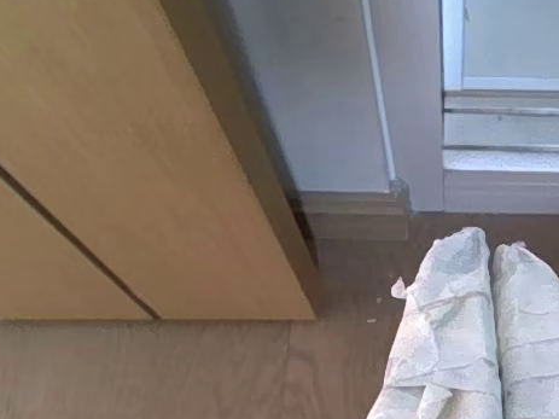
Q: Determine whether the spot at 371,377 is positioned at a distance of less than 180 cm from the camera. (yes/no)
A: yes
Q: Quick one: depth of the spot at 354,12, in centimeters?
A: 54.9 cm
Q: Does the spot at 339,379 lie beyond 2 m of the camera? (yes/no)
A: no
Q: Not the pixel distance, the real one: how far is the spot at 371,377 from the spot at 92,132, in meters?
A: 0.384 m
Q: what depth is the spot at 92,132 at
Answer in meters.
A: 0.489 m
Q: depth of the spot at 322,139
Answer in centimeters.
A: 69.0 cm
